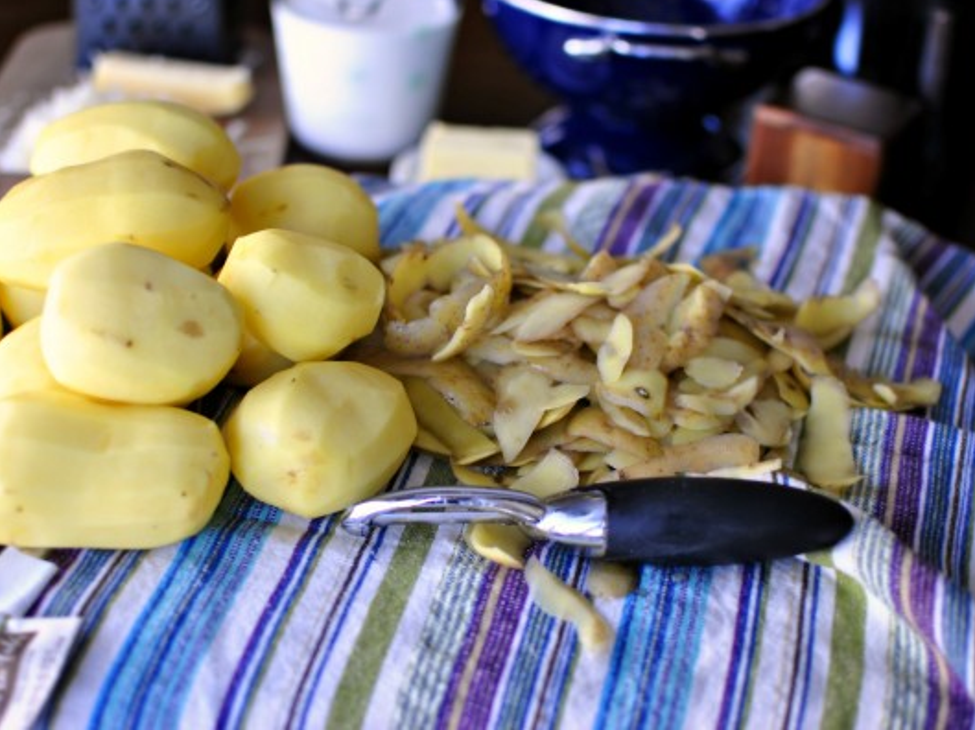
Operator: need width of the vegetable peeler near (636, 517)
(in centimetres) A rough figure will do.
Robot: 3cm
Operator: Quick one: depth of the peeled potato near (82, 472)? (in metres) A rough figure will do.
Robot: 0.70m
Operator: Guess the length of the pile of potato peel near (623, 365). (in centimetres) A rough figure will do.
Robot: 22cm
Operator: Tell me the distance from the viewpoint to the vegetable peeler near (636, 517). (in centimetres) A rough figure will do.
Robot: 71cm
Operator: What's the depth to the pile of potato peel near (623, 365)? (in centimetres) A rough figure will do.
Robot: 77cm
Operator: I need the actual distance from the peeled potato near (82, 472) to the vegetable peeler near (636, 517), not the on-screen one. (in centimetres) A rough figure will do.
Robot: 19cm
